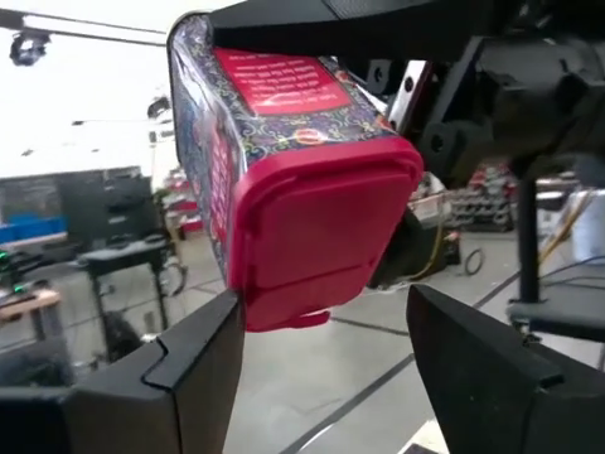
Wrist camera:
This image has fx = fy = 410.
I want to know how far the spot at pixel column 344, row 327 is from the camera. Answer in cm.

373.3 centimetres.

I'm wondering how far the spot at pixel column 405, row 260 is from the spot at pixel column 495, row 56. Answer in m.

0.097 metres.

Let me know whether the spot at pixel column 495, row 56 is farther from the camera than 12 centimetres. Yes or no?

Yes.

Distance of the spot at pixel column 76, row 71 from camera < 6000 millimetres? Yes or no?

Yes.

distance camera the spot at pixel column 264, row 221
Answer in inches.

3.6 inches.

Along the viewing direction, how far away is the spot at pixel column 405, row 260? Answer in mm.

205 millimetres.

